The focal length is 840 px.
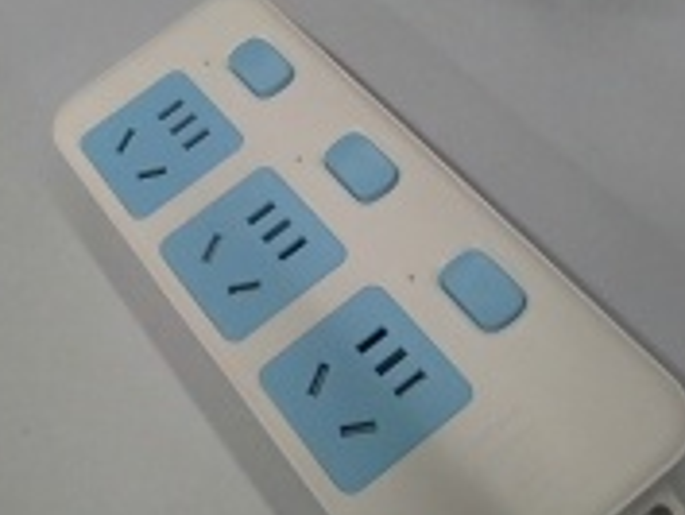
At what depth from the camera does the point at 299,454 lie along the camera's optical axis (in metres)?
0.176

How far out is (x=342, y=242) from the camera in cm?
19.4

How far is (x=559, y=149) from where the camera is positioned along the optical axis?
231mm

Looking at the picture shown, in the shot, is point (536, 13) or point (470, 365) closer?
point (470, 365)

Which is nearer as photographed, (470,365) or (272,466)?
(470,365)

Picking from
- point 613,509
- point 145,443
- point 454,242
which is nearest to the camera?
point 613,509

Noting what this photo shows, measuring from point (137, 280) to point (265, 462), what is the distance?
6.4 cm

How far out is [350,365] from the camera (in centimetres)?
18.1

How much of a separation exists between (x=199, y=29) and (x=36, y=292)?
88 mm

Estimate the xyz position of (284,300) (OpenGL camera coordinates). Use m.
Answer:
(-0.014, -0.010, -0.190)

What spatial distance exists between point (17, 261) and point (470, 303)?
136mm

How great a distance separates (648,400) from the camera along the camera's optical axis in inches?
6.70

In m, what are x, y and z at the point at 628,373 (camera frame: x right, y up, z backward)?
(0.056, -0.023, -0.173)

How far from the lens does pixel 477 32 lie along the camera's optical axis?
0.251 m

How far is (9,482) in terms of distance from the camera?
0.697 feet

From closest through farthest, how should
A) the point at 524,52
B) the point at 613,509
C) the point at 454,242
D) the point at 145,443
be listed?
the point at 613,509 → the point at 454,242 → the point at 145,443 → the point at 524,52

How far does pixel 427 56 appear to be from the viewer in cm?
25.0

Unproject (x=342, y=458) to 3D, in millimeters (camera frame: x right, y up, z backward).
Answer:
(0, -41, -173)

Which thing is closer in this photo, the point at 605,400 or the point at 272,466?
the point at 605,400

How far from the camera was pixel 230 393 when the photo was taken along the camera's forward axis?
0.704 ft

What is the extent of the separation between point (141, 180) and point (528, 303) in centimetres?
9.9

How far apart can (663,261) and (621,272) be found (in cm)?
1.0

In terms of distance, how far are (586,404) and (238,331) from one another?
0.245 feet
